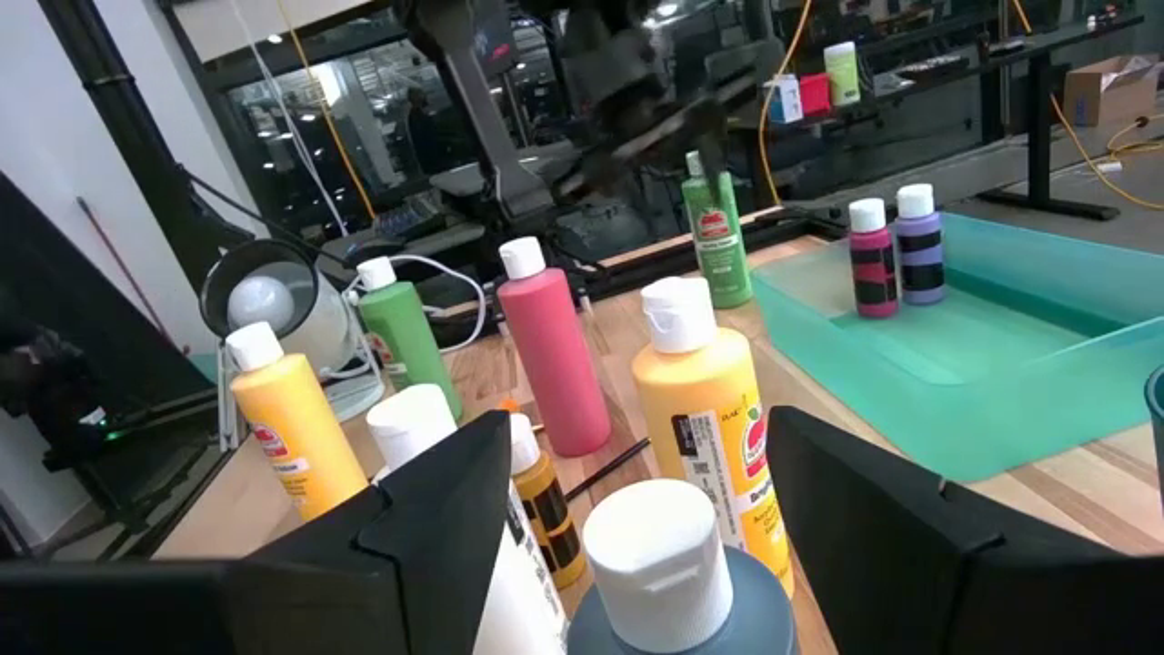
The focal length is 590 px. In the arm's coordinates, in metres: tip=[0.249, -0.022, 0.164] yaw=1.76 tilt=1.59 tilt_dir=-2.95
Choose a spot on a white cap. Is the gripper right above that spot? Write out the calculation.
White cap: at (652, 543)
Where the gripper would land: (693, 569)
Offset right in the picture ≈ -0.007 m
Offset up in the picture ≈ 0.005 m
Picture right, in the arm's axes = (cos(yaw), sin(yaw)) = (cos(1.76), sin(1.76)) = (-0.188, 0.982)
Picture up, in the arm's axes = (-sin(yaw), cos(yaw)) = (-0.982, -0.188)
Move = offset right · picture right + offset up · picture up = -0.007 · (-0.188, 0.982) + 0.005 · (-0.982, -0.188) = (-0.004, -0.008) m
New position = tip + move = (0.249, -0.022) + (-0.004, -0.008) = (0.245, -0.030) m
Length of the move = √((-0.004)² + (-0.008)²) = 0.009 m
Lined up (within 0.02 m)? 0.009 < 0.02, so yes
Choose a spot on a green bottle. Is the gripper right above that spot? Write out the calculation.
Green bottle: at (402, 339)
Where the gripper would land: (693, 569)
Offset right in the picture ≈ -0.206 m
Offset up in the picture ≈ 0.379 m
Picture right, in the arm's axes = (cos(yaw), sin(yaw)) = (cos(1.76), sin(1.76)) = (-0.188, 0.982)
Picture up, in the arm's axes = (-sin(yaw), cos(yaw)) = (-0.982, -0.188)
Move = offset right · picture right + offset up · picture up = -0.206 · (-0.188, 0.982) + 0.379 · (-0.982, -0.188) = (-0.333, -0.274) m
New position = tip + move = (0.249, -0.022) + (-0.333, -0.274) = (-0.084, -0.296) m
Length of the move = √((-0.333)² + (-0.274)²) = 0.431 m
Lined up (within 0.02 m)? 0.431 ≥ 0.02, so no
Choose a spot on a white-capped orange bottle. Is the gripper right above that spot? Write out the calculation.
White-capped orange bottle: at (277, 390)
Where the gripper would land: (693, 569)
Offset right in the picture ≈ -0.235 m
Offset up in the picture ≈ 0.240 m
Picture right, in the arm's axes = (cos(yaw), sin(yaw)) = (cos(1.76), sin(1.76)) = (-0.188, 0.982)
Picture up, in the arm's axes = (-sin(yaw), cos(yaw)) = (-0.982, -0.188)
Move = offset right · picture right + offset up · picture up = -0.235 · (-0.188, 0.982) + 0.240 · (-0.982, -0.188) = (-0.192, -0.276) m
New position = tip + move = (0.249, -0.022) + (-0.192, -0.276) = (0.057, -0.298) m
Length of the move = √((-0.192)² + (-0.276)²) = 0.336 m
Lined up (within 0.02 m)? 0.336 ≥ 0.02, so no
